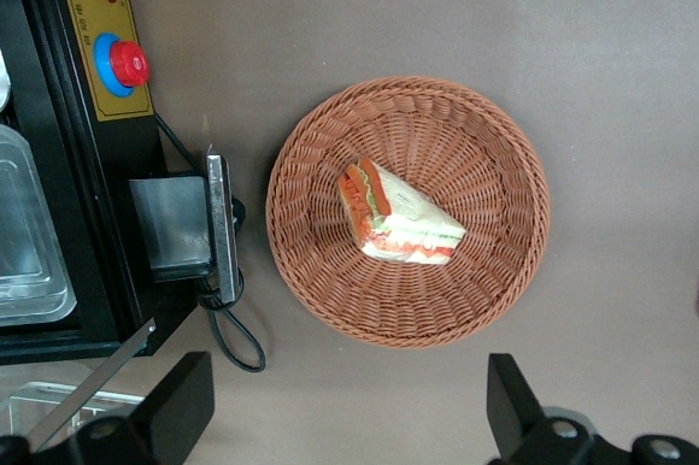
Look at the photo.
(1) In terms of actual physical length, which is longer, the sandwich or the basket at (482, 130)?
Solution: The basket.
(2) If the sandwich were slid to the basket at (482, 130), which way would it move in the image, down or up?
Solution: Up.
